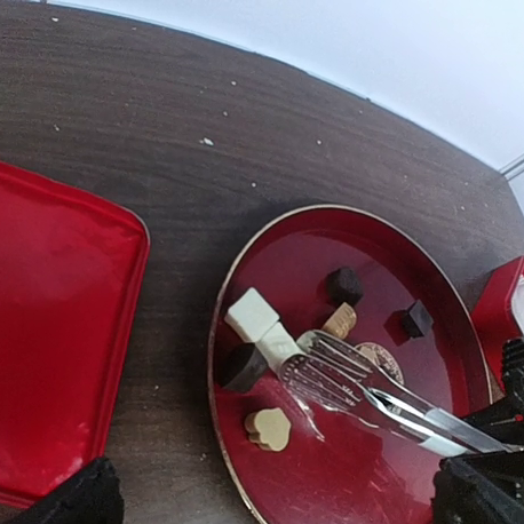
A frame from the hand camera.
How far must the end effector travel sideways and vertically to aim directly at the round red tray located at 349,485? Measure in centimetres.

right by 5.2 cm; down by 14.7 cm

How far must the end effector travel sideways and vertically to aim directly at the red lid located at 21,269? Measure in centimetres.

left by 15.1 cm; up by 1.6 cm

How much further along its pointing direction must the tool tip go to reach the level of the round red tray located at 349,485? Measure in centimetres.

10.5 cm

